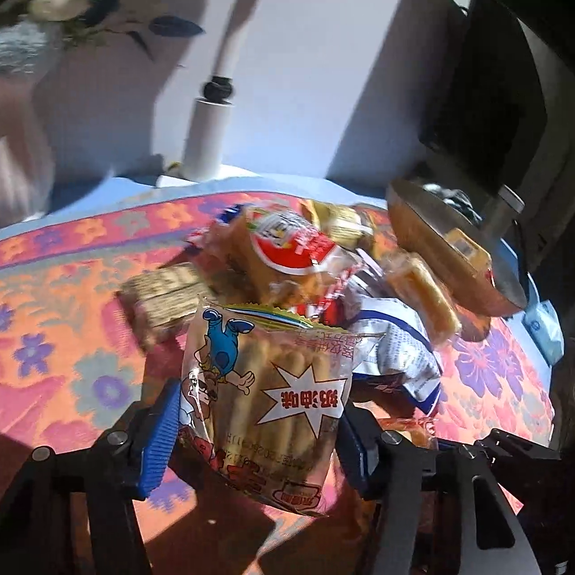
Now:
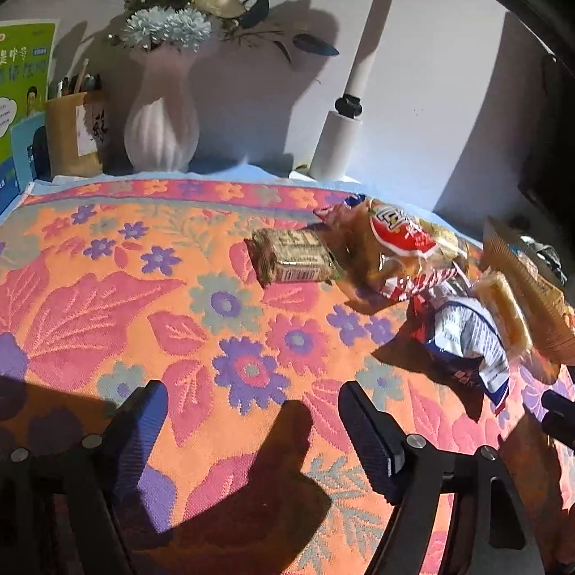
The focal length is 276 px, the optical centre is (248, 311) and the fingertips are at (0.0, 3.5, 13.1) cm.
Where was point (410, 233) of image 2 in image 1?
[303, 245]
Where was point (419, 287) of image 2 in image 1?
[323, 303]
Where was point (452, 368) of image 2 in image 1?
[371, 383]
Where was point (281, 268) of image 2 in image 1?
[158, 329]
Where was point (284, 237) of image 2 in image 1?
[155, 285]
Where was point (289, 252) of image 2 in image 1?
[163, 306]
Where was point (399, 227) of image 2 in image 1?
[289, 241]
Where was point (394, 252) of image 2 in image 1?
[286, 274]
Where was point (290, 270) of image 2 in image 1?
[168, 328]
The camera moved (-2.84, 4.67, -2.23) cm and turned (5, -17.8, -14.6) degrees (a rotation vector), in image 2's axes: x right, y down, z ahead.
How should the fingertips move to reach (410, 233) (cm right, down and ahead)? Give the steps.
Match in image 1: (303, 245)
Lens distortion: too large to triangulate
Estimated depth ≈ 17.3 cm
Right of the camera ≈ 12.0 cm
Down from the camera ≈ -5.8 cm
Offset = (right, down, depth) − fingertips = (12.0, -5.8, 17.3) − (0.0, 3.5, 13.1) = (12.0, -9.3, 4.2) cm
Between the fingers? no
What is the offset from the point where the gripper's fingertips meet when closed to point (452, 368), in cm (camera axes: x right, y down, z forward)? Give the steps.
Match in image 1: (371, 383)
Lens distortion: large, but it mostly cancels out here
Corrected for the turn = (371, 383) rotated by (-5, 17.8, 14.6) degrees = (467, 477)
Parallax in y = 477 − 368 = 109 px
Pixels from centre = 477 − 311 = 166 px
Depth = (focal length × move down − pixels from centre × move ahead) / parallax = (276 × 4.67 − 166 × (-2.23)) / 109 = (1288.92 − (-370.18)) / 109 = 1659.1 / 109 = 15.2 cm
Right of the camera ≈ 14.3 cm
Down from the camera ≈ 3.9 cm
Offset = (right, down, depth) − fingertips = (14.3, 3.9, 15.2) − (0.0, 3.5, 13.1) = (14.3, 0.4, 2.1) cm
Between the fingers? no
